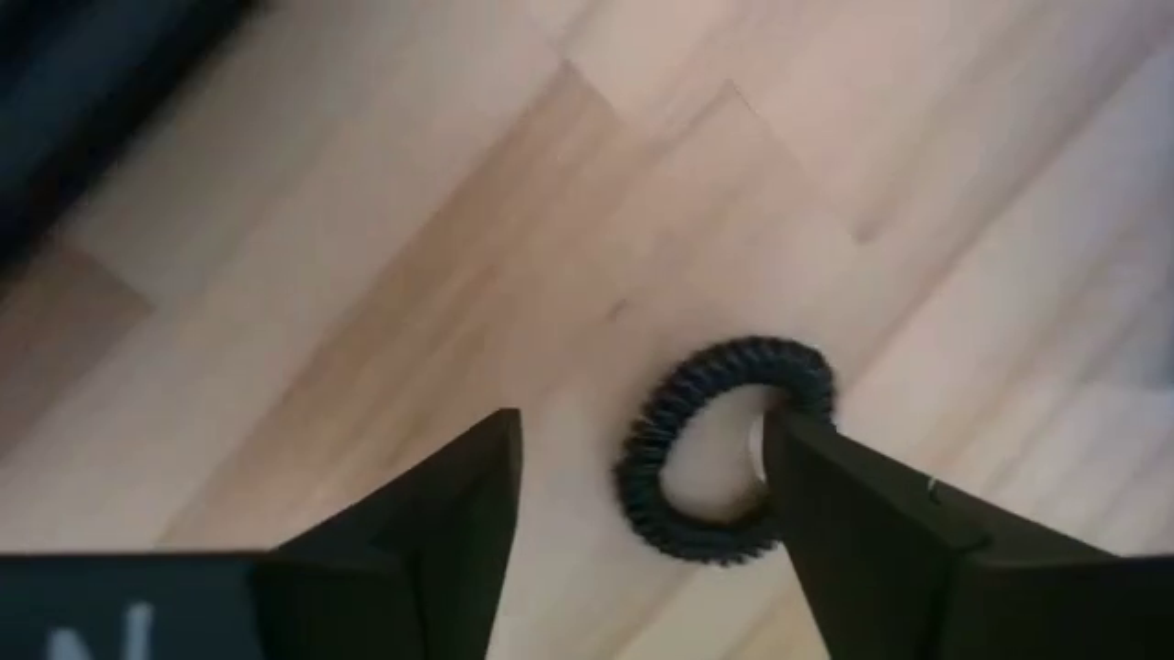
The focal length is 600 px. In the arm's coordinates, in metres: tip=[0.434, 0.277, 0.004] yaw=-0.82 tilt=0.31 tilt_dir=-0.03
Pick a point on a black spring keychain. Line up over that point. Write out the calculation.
Black spring keychain: pixel (753, 360)
Going straight down, the gripper lands at: (643, 435)
Gap right in the picture: about 0.021 m
Gap up in the picture: about 0.013 m
Picture right, in the arm's axes = (cos(yaw), sin(yaw)) = (cos(-0.82), sin(-0.82)) = (0.682, -0.731)
Picture up, in the arm's axes = (-sin(yaw), cos(yaw)) = (0.731, 0.682)
Move = gap right * picture right + gap up * picture up = 0.021 * (0.682, -0.731) + 0.013 * (0.731, 0.682) = (0.024, -0.006) m
New position = tip + move = (0.434, 0.277) + (0.024, -0.006) = (0.458, 0.271) m
Distance to move = sqrt(0.024^2 + (-0.006)^2) = 0.025 m
Lined up already (within 0.02 m)? 0.025 >= 0.02, so no
